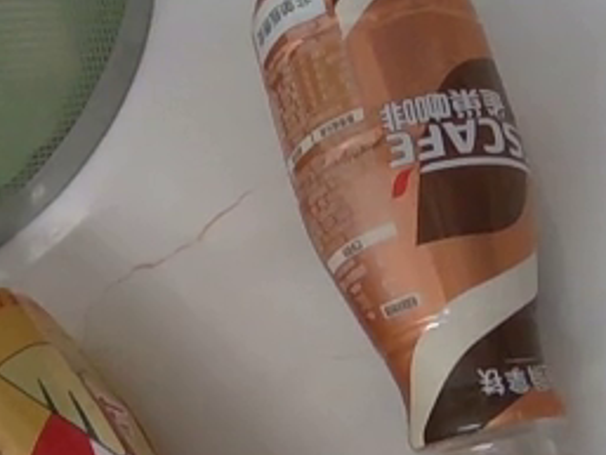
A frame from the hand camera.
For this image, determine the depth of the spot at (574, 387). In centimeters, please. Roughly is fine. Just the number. 25
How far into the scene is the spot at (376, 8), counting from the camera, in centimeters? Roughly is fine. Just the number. 25
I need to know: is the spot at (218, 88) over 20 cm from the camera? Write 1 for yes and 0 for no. 1
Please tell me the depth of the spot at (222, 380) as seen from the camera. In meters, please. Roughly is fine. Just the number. 0.29
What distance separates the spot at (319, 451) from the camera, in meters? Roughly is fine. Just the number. 0.27
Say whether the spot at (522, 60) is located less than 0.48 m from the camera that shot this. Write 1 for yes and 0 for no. 1
